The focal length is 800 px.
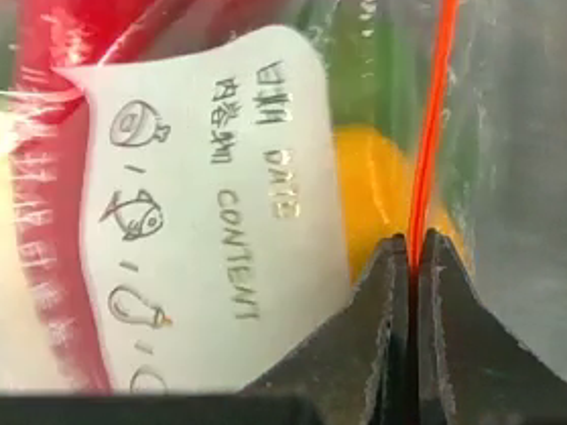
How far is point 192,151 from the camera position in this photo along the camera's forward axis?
0.497ft

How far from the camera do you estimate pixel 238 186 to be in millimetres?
149

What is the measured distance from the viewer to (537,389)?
0.081 m

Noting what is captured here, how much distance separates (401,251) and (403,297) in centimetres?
2.4

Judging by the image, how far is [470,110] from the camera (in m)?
0.290

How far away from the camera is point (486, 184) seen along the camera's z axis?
11.41 inches

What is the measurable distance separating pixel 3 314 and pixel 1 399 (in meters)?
0.359

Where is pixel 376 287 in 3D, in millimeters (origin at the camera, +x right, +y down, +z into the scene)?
(14, 11, 117)

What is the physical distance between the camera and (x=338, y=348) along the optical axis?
0.311 ft

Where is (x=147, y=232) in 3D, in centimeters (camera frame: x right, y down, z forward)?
(-2.4, 0.3, 15.3)

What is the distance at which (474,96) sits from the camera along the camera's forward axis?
289mm

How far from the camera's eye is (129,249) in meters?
0.154

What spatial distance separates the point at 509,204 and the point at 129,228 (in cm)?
17.4

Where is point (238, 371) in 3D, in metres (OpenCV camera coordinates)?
(-0.007, 0.028, 0.148)

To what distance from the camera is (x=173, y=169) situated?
152 mm
